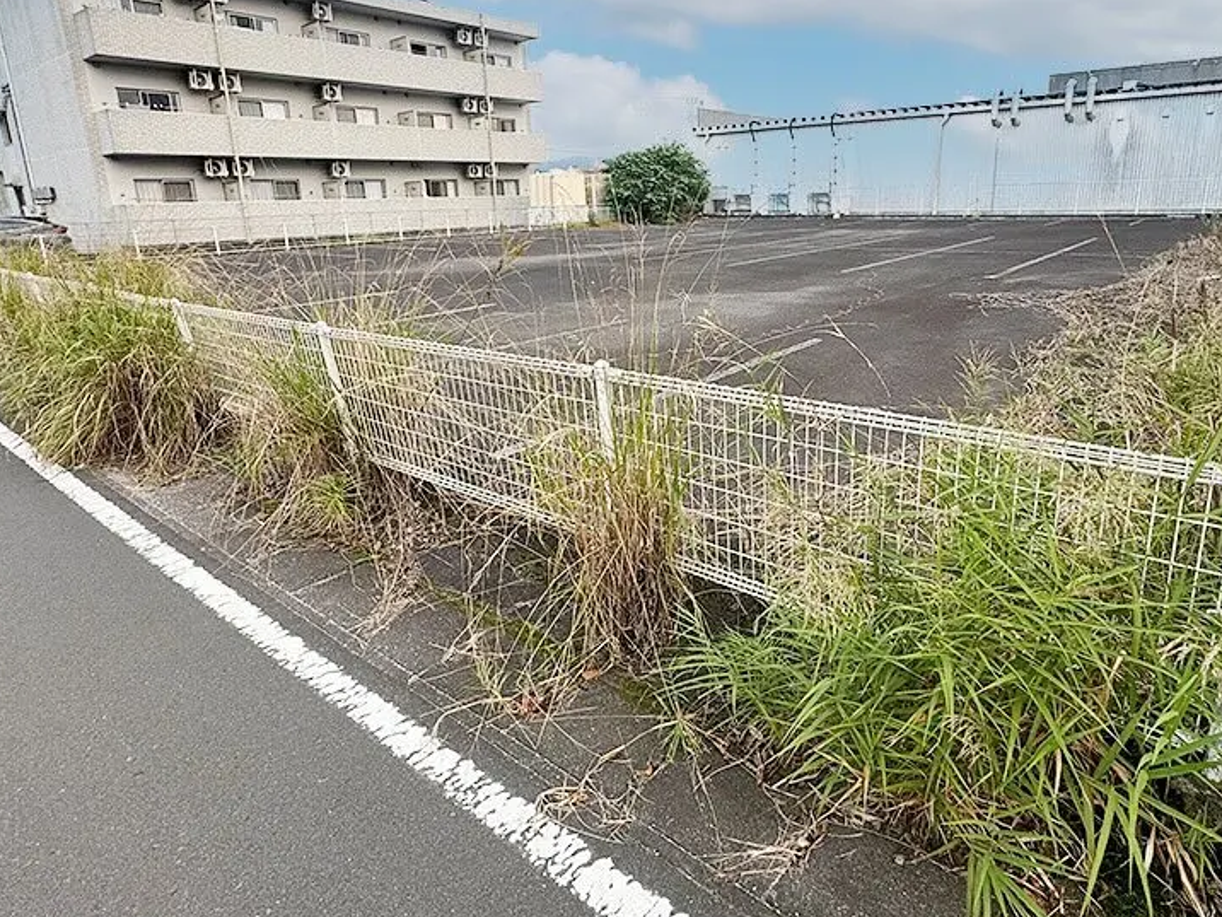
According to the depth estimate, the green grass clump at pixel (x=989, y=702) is 2.91 m from the camera.
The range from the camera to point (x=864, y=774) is 3.06 m.
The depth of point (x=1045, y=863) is 2.78 m.
